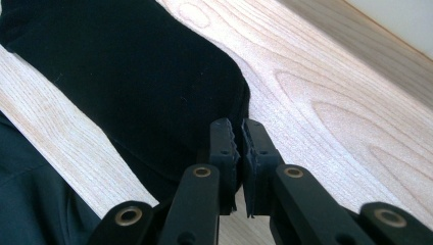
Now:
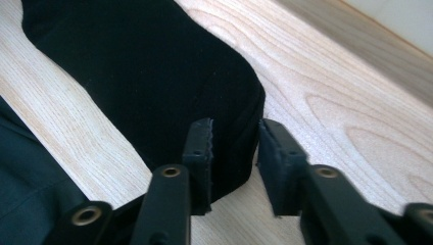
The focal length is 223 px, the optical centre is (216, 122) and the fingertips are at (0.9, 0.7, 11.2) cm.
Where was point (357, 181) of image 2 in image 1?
[322, 153]
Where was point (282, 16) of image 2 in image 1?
out of view
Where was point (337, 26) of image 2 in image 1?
[307, 4]
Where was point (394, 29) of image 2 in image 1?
[359, 6]
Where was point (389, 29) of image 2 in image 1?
[355, 6]
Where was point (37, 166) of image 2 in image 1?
[13, 152]
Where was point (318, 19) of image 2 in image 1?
out of view
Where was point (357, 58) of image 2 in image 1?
[325, 36]
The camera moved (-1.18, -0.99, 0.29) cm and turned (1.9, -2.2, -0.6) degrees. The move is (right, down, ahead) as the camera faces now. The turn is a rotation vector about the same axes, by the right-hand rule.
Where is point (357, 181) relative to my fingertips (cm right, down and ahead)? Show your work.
Match in image 1: (322, 153)
Lens distortion: small
With the camera's turn undone = (322, 153) rotated by (-1.9, 2.2, 0.6) degrees = (333, 162)
Shift in x = 333 − 357 = -24 px
Pixels from centre = 333 − 216 = 117 px
Depth = (focal length × move right − pixels from centre × move ahead) / shift = (223 × (-1.18) − 117 × 0.29) / (-24) = (-263.14 − 33.93) / (-24) = -297.07 / (-24) = 12.4 cm
Right of the camera ≈ 8.0 cm
Down from the camera ≈ 3.3 cm
From the fingertips = (right, down, depth) − fingertips = (8.0, 3.3, 12.4) − (0.9, 0.7, 11.2) = (7.1, 2.6, 1.2) cm
Is that point where the fingertips would close? no
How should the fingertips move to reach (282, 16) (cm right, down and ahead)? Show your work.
Match in image 1: out of view, so can't triangulate
Depth ≈ 14.3 cm
Right of the camera = (x − centre x) × depth / focal length = (282 − 216) × 14.3 / 223 = 4.2 cm
Down from the camera = (y − centre y) × depth / focal length = (16 − 122) × 14.3 / 223 = -6.8 cm
From the fingertips = (right, down, depth) − fingertips = (4.2, -6.8, 14.3) − (0.9, 0.7, 11.2) = (3.3, -7.5, 3.1) cm
Is that point where the fingertips would close? no
